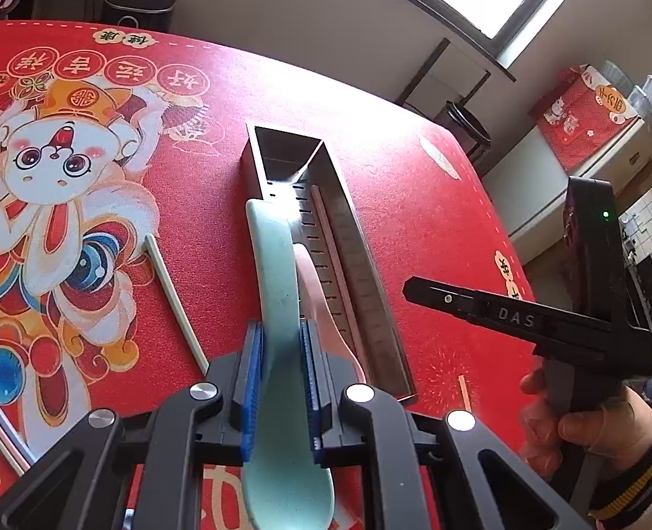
Q: Say the depth of pixel [488, 266]. (Unit: m) Just the number.
A: 0.494
Q: distance from camera to pixel [262, 141] (m)? Just the number.
A: 0.330
Q: i need the depth for pixel [255, 40]
(Unit: m) Just the number.
A: 1.037
